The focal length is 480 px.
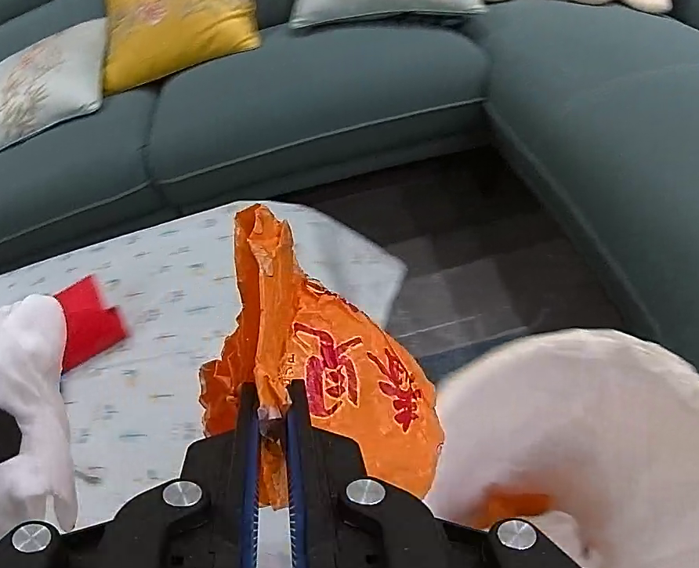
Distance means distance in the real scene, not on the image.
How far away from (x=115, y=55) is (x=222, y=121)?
44.6 cm

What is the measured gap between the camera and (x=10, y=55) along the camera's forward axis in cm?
107.2

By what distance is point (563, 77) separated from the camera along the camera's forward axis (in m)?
0.719

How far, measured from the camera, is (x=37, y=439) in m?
0.136

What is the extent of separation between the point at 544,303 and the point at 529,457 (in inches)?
22.61

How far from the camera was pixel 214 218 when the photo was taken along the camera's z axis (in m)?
0.518

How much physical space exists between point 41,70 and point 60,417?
116.9 centimetres

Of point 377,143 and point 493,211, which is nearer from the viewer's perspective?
point 377,143

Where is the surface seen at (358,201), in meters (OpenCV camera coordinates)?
(0.025, -0.205, 1.209)

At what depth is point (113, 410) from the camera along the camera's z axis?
1.164ft

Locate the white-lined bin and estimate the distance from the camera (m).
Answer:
[608,458], 0.362 m

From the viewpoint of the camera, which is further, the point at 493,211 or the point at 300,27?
the point at 493,211

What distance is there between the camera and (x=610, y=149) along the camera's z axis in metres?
0.586

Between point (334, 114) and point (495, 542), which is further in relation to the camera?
point (334, 114)

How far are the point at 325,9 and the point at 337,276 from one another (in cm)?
77.7

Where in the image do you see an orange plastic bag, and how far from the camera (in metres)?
(334,388), 0.134 metres

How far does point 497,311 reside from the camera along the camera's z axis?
92.3 cm

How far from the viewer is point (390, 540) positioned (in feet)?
0.225

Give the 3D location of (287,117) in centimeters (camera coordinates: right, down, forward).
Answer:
(-10.8, -30.8, 86.0)

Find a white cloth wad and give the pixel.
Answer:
(20, 372)
